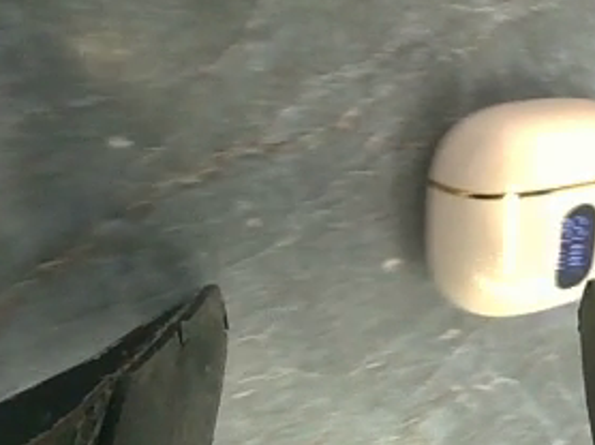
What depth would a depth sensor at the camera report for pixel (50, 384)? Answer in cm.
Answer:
Around 10.7 cm
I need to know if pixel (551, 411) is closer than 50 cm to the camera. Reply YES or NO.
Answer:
YES
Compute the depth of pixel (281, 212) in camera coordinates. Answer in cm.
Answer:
Around 16.0 cm
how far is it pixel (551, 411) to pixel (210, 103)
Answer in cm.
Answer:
Around 12.6 cm
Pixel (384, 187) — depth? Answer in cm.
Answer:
Around 17.0 cm
